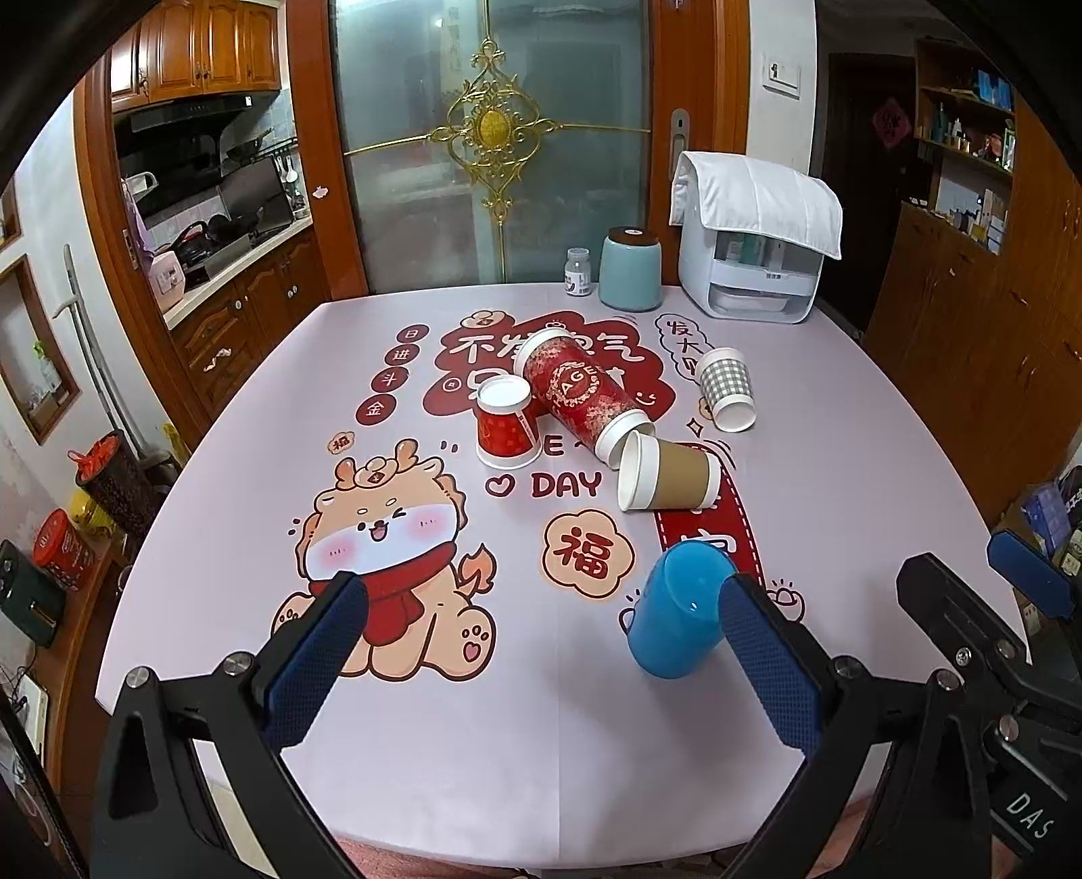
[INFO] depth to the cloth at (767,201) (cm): 49.9
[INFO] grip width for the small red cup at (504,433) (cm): 5.9
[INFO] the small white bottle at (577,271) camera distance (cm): 70.8
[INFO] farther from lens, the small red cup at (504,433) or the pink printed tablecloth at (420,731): small red cup
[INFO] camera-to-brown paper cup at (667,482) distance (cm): 35.1
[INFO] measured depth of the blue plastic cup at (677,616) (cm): 22.4
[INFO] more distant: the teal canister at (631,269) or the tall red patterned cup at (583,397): teal canister
